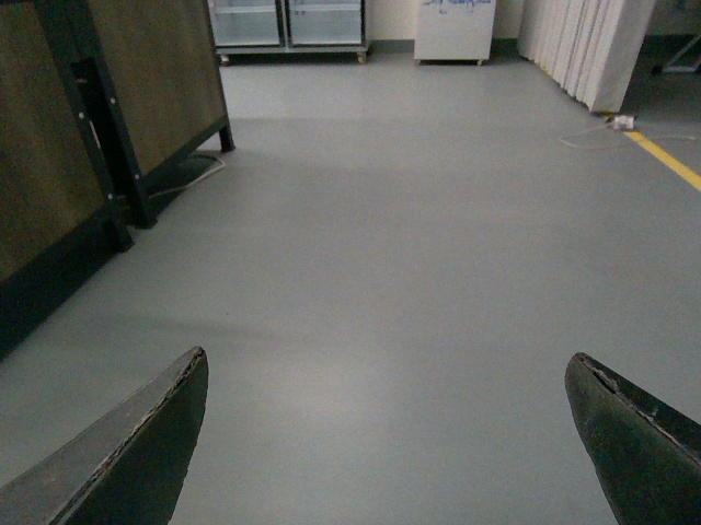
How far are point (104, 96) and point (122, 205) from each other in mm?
322

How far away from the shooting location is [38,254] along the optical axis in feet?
2.90

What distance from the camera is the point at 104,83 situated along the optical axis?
3.331 ft

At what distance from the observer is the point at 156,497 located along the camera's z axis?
0.256 feet

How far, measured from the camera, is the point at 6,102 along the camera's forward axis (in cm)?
80.9

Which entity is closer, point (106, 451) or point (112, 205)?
point (106, 451)

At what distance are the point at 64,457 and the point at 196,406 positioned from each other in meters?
0.03

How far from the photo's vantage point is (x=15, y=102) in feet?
2.72

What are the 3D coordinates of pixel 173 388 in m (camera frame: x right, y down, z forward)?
(-0.033, 0.023, 0.082)

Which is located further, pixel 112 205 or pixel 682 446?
pixel 112 205

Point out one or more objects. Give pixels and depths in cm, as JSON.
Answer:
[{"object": "dark wood-panelled stand", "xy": [99, 120], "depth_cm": 105.1}]

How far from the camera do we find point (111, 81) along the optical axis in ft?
3.39

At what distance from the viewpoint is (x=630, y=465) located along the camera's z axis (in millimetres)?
79

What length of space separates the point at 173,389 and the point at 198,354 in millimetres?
12

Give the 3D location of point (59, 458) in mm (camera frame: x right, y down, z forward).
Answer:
(-44, 29, 66)

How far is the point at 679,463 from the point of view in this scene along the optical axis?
0.226 ft

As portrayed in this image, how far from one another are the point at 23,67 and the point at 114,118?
0.733 ft
